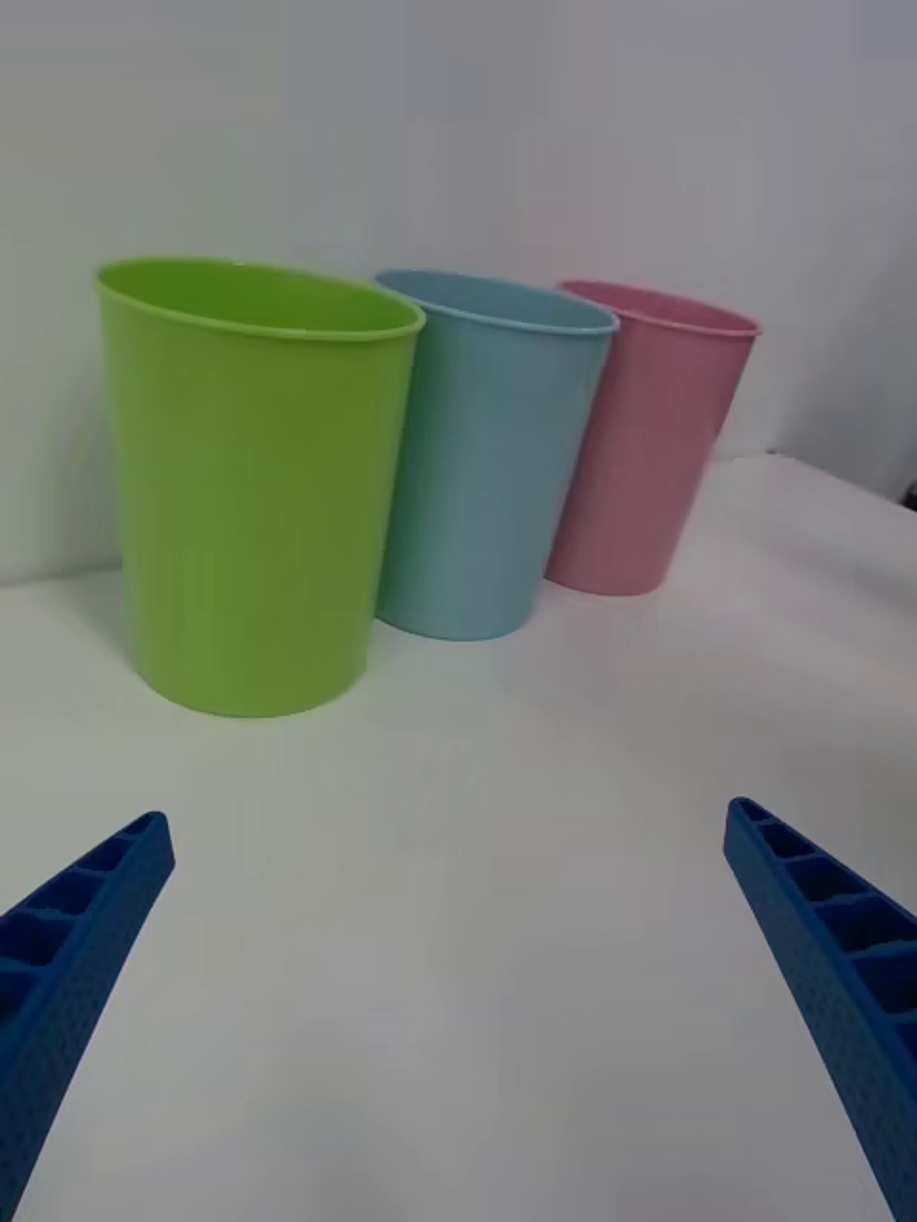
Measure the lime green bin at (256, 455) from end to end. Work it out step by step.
Physical size ≈ 25.4 cm
Endpoints: (209, 711), (264, 268)
Size in pixels = sqrt((264 - 209)^2 + (711 - 268)^2) = 446 px
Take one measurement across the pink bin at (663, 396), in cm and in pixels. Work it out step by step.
Physical size ≈ 26.3 cm
Endpoints: (645, 590), (661, 293)
Size in pixels = sqrt((661 - 645)^2 + (590 - 293)^2) = 297 px
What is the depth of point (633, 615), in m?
0.62
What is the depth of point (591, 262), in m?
0.67
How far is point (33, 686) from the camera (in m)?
0.40
